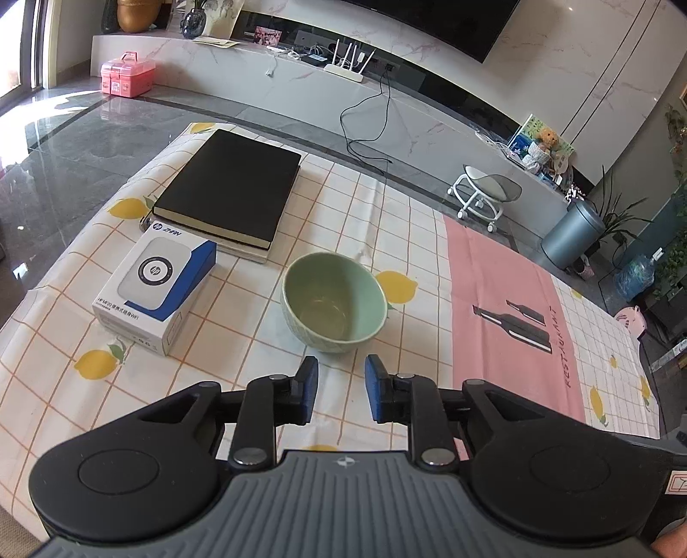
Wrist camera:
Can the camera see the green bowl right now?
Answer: Yes.
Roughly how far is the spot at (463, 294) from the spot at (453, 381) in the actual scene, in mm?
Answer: The distance is about 149 millimetres.
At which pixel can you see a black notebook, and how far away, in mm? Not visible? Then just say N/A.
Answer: (232, 189), 365 millimetres
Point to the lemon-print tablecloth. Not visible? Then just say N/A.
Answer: (77, 309)
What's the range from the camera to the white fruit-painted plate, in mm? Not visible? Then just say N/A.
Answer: N/A
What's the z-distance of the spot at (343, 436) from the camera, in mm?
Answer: 264 millimetres.
